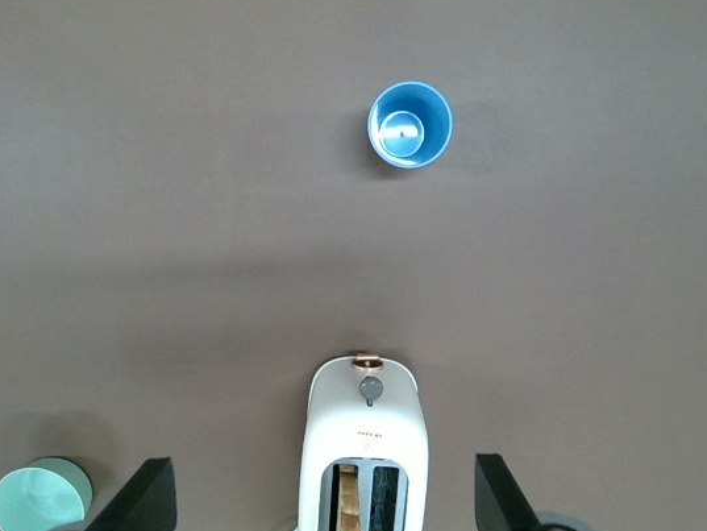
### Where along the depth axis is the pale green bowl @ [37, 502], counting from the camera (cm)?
66.6 cm

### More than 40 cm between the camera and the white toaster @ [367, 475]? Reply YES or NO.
YES

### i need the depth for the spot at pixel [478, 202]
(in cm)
62.0 cm

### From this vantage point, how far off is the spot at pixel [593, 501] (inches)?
27.0 in

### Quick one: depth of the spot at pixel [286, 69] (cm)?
59.7 cm

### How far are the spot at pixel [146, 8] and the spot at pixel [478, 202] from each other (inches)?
17.6 in

